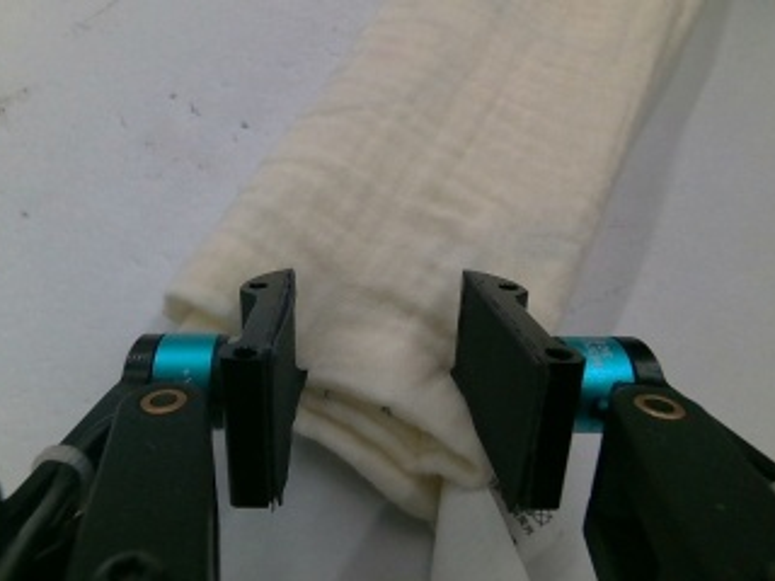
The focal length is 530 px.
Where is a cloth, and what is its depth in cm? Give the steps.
Pixel: (439, 175)
Edges: (287, 138), (575, 266)
Apparent span = sqrt((575 - 287)^2 + (266 - 138)^2) = 315 px
True span ≈ 7.6 cm
Depth = focal length * true span / apparent span = 530 * 7.6 / 315 = 12.8 cm
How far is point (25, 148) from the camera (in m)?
0.147
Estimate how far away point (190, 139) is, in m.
0.150
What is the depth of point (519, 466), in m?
0.074
